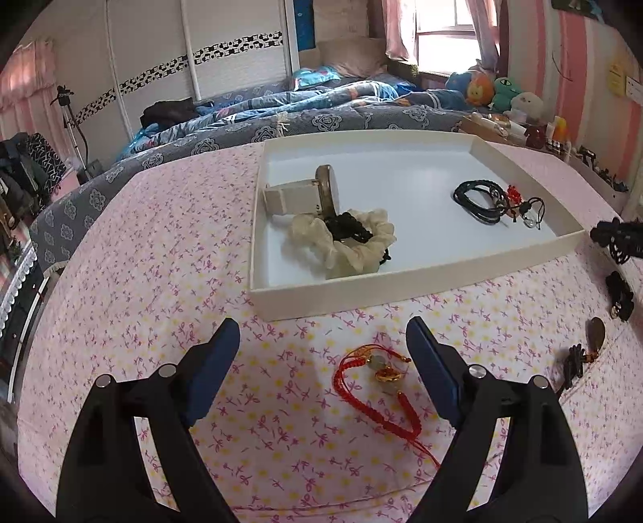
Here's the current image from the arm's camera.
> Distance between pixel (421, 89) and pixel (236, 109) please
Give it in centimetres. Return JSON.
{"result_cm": 140.9}
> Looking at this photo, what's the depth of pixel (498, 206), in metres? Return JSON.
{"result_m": 0.209}
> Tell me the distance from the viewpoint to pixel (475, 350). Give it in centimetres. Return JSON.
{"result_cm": 12.5}
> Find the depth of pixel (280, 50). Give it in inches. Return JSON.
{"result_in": 69.6}
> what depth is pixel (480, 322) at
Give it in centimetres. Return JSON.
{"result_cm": 13.8}
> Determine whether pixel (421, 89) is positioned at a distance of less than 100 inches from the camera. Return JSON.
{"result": true}
